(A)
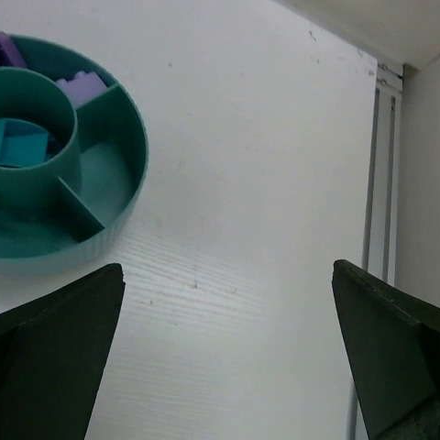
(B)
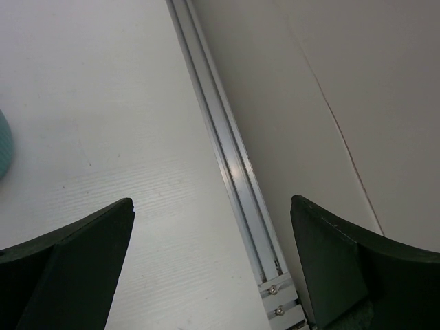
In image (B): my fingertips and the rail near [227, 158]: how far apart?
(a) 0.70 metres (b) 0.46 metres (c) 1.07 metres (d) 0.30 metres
(d) 0.30 metres
